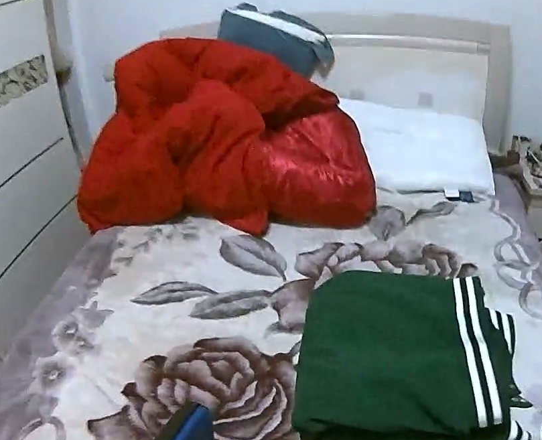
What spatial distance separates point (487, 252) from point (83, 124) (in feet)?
6.523

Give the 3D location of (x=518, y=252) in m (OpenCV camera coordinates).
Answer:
(0.668, 0.074, 0.979)

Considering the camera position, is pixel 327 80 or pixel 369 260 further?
pixel 327 80

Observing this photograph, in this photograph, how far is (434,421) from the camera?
0.461 meters

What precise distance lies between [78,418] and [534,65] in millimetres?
1889

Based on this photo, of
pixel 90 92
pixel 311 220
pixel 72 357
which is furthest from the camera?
pixel 90 92

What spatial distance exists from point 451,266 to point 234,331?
1.808 ft

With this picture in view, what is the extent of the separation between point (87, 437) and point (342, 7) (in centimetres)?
160.3

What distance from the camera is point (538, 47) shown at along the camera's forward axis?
131.5 centimetres

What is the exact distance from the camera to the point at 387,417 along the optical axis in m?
0.475

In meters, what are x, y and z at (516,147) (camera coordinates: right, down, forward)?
(0.986, -0.340, 1.479)

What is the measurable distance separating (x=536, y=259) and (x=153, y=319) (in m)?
1.008

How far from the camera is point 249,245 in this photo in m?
1.139

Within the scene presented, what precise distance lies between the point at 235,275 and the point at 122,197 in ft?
1.701

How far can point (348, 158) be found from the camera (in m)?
1.188

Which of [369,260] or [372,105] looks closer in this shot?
[369,260]

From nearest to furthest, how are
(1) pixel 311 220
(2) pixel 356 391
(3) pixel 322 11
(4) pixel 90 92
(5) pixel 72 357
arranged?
1. (2) pixel 356 391
2. (5) pixel 72 357
3. (1) pixel 311 220
4. (3) pixel 322 11
5. (4) pixel 90 92

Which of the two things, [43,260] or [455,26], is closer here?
[455,26]

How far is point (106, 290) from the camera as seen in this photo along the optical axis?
1062mm

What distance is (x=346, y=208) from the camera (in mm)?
1123

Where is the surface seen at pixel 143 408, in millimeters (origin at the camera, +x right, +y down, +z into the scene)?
(-263, 342, 711)

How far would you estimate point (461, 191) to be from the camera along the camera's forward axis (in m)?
1.260

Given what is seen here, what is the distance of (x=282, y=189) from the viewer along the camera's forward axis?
3.704ft
